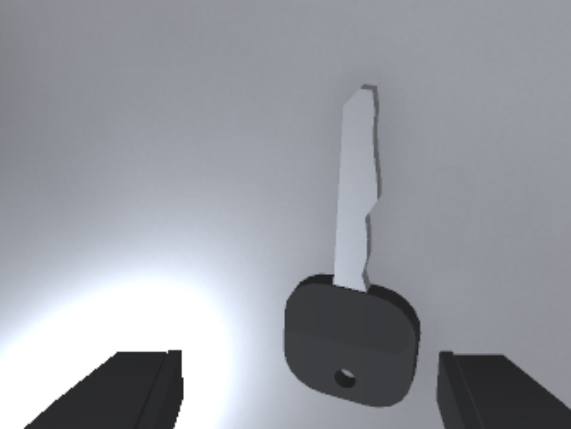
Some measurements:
Depth estimate for the spot at pixel 218,309, please. [centimetres] Number only. Answer: 13.8
Would you say the key at 347,299 is behind the spot at pixel 31,280, depth-wise, from the camera's view? Answer: No
what is distance of the spot at pixel 462,103 to the camera
[centimetres] Number only. Answer: 10.3
Tell me the distance from the camera to the spot at pixel 71,55. [centimetres] Number only. Answer: 12.6
